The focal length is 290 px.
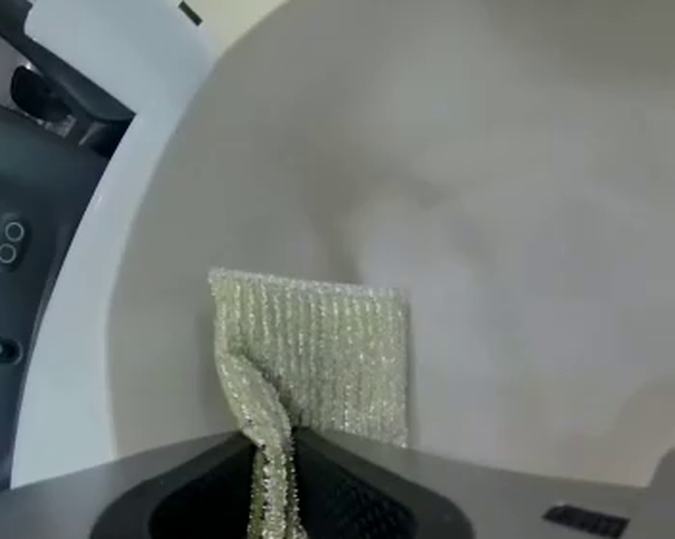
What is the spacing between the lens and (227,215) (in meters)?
0.120

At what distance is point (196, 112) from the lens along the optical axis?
0.108m

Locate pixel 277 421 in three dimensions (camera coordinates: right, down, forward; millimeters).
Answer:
(-20, 54, 93)

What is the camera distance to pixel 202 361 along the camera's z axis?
0.329 ft

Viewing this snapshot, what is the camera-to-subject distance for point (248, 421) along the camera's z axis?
0.090m

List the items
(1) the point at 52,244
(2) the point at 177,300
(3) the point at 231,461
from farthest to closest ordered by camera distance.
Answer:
(1) the point at 52,244, (2) the point at 177,300, (3) the point at 231,461

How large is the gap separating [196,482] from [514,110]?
0.653 feet

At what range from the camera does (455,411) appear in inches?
4.86

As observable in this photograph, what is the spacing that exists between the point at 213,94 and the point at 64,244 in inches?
11.44

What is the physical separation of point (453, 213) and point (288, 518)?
153 mm

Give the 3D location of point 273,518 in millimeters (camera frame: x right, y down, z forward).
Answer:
(-19, 88, 79)

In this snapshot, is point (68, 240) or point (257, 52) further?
point (68, 240)

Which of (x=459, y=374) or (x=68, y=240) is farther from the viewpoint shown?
(x=68, y=240)

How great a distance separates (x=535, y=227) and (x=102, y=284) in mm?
224

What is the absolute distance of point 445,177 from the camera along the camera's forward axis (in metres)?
0.149

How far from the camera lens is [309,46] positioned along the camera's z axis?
0.115 metres

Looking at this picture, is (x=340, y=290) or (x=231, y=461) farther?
(x=340, y=290)

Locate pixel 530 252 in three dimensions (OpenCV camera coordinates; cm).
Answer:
(9.1, -0.9, 13.0)

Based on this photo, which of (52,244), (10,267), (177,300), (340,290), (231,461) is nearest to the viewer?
(231,461)

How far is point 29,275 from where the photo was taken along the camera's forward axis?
203 millimetres

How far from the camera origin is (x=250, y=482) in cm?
8.1

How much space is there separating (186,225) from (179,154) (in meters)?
0.031

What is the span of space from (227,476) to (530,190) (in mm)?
173
